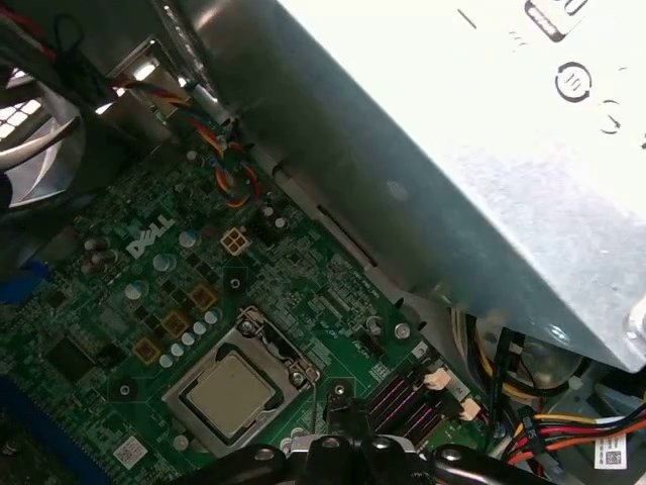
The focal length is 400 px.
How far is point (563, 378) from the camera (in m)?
0.202
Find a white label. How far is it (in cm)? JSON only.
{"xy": [131, 452], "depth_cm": 19.7}
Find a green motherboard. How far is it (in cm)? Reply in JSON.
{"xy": [157, 275], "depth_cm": 19.9}
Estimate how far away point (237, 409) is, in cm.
19.5
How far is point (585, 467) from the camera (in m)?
0.218
